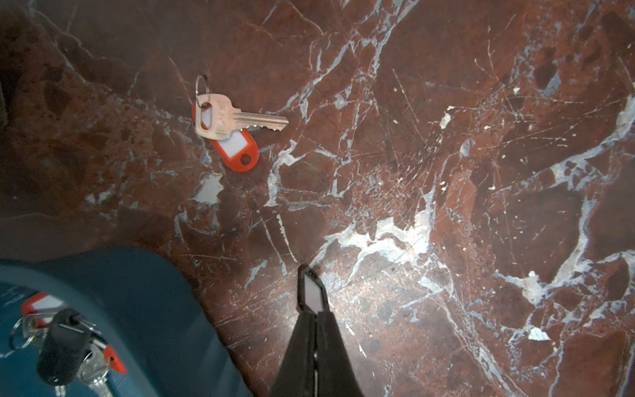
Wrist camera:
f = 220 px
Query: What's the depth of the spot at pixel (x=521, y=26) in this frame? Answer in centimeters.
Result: 14.5
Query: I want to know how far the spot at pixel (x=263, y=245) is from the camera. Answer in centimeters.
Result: 14.4
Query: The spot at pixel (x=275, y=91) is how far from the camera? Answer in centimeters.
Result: 13.8
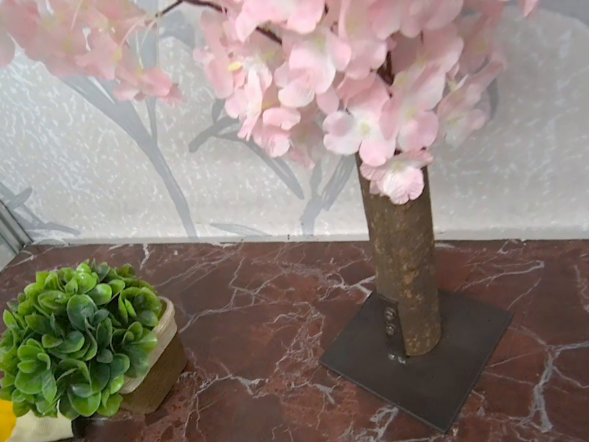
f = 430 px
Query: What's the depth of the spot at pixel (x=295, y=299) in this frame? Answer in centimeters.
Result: 52.1
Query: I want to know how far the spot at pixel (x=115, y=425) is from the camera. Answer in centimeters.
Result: 44.2
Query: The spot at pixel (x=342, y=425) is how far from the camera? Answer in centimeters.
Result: 37.9
